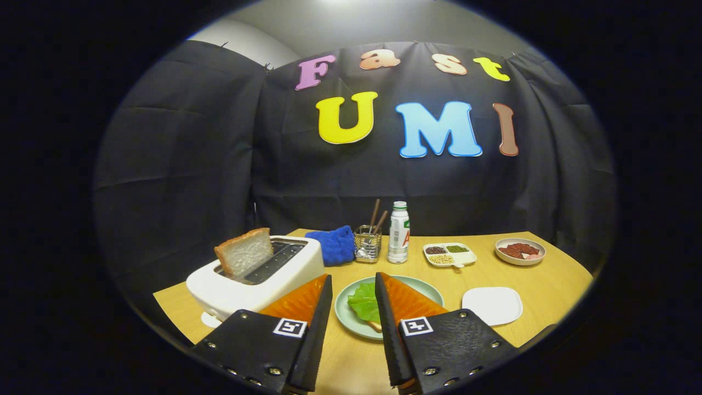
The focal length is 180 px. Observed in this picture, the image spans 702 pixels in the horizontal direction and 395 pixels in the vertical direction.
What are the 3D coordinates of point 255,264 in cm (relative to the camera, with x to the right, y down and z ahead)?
(-14.1, 9.6, 21.3)

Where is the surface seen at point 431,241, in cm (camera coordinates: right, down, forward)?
(29.7, 16.5, 65.4)

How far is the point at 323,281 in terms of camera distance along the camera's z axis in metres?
0.131

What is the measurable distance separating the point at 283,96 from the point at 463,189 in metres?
1.149

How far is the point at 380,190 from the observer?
2.495ft

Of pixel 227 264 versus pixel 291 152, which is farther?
pixel 291 152

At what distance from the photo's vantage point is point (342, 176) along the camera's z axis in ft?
2.639

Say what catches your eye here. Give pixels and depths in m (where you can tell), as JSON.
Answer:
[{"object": "toaster", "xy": [258, 282], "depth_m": 0.162}, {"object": "table", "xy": [548, 274]}]

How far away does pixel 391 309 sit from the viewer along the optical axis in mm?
86

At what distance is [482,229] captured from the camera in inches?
26.45

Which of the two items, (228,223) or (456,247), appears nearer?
(456,247)

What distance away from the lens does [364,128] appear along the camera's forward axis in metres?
0.745

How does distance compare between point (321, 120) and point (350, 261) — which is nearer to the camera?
point (350, 261)

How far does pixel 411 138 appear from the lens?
69.3cm

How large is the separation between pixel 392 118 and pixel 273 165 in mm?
677

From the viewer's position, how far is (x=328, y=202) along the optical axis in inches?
33.04

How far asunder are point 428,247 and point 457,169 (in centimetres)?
38.5

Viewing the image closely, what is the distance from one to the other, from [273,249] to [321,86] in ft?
3.269
